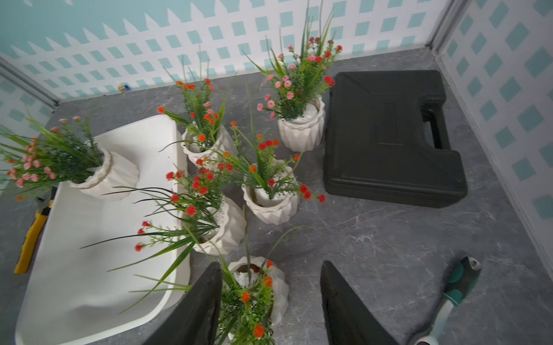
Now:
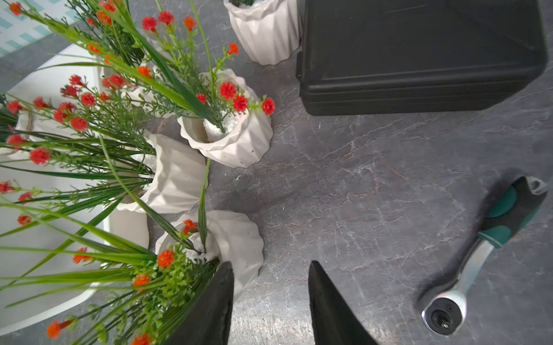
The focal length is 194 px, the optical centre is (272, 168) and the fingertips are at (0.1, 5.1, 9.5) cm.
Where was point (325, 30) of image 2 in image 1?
[343, 146]
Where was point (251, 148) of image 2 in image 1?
[289, 213]
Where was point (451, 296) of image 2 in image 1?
[428, 341]
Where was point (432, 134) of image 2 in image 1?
[409, 219]
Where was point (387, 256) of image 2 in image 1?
[383, 307]
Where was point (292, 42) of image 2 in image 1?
[317, 142]
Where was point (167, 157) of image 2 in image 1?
[230, 212]
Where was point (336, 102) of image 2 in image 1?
[348, 190]
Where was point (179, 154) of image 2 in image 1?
[236, 210]
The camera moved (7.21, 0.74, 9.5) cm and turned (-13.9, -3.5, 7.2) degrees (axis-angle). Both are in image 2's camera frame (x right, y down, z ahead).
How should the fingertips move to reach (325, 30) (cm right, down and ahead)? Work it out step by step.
Match in image 1: (343, 146)
Lens distortion: small, but non-square pixels can throw off triangulation
Estimated depth ≈ 19.5 cm
Right of the camera ≈ 5.3 cm
Down from the camera ≈ -13.0 cm
From the fingertips = (right, down, depth) - fingertips = (5.3, -13.0, 19.5) - (0.1, 5.1, 9.5) = (5.2, -18.1, 10.0) cm
Between the fingers? no
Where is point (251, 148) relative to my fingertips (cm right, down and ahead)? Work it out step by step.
Match in image 1: (289, 213)
Lens distortion: small
Corrected for the turn = (289, 213) rotated by (13.9, 3.5, -7.2) degrees = (303, 162)
Disparity in x = 303 - 251 = 52 px
Pixels from centre = 303 - 272 = 31 px
Depth = (focal length · move right - pixels from centre · move ahead) / disparity = (194 · 7.21 - 31 · 9.5) / 52 = (1398.74 - 294.5) / 52 = 1104.24 / 52 = 21.2 cm
Right of the camera ≈ -2.2 cm
Down from the camera ≈ -2.0 cm
From the fingertips = (right, down, depth) - fingertips = (-2.2, -2.0, 21.2) - (0.1, 5.1, 9.5) = (-2.3, -7.1, 11.7) cm
Between the fingers? no
